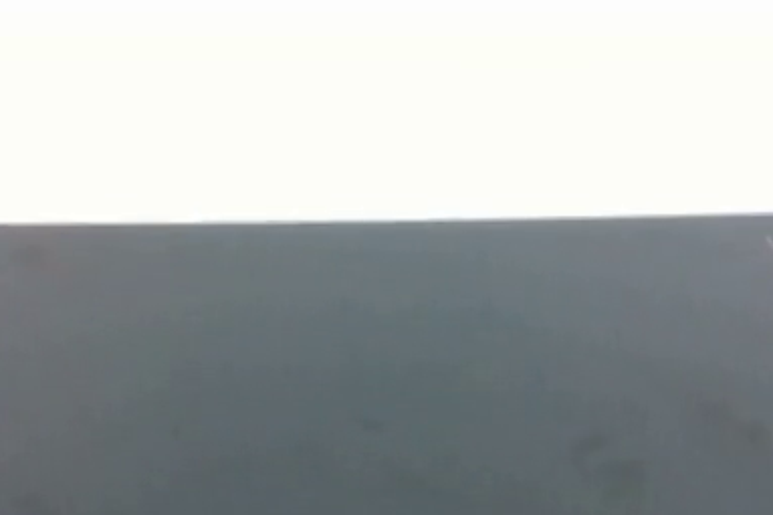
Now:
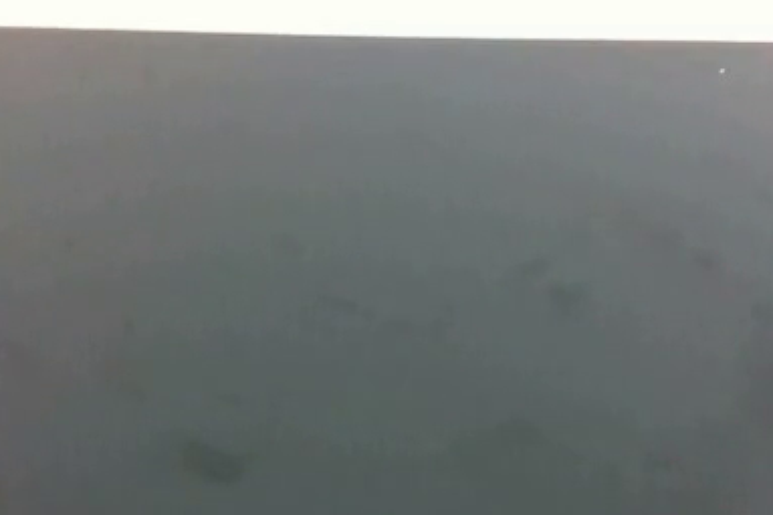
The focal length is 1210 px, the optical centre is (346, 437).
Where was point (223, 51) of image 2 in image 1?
[308, 238]
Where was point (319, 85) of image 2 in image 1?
[395, 268]
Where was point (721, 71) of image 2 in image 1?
[771, 241]
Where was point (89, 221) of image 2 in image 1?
[191, 407]
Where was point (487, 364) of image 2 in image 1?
out of view
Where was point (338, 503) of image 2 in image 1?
out of view
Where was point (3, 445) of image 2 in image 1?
out of view
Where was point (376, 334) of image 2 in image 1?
[448, 512]
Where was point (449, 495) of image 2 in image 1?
out of view
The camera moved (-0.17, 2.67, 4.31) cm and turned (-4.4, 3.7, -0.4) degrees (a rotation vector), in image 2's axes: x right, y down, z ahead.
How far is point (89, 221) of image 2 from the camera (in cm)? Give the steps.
In image 1: (191, 407)
Lens distortion: small
Without the rotation = (191, 407) rotated by (4.4, -3.7, 0.4) degrees = (110, 311)
Disparity in y = 311 - 221 = 90 px
Pixels from centre = 311 - 437 = -126 px
Depth = (focal length * move down - pixels from centre * move ahead) / disparity = (1210 * 2.67 - (-126) * 4.31) / 90 = (3230.7 - (-543.06)) / 90 = 3773.76 / 90 = 41.9 cm
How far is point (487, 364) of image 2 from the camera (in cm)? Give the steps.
In image 1: out of view, so can't triangulate
Estimated depth: about 38.6 cm
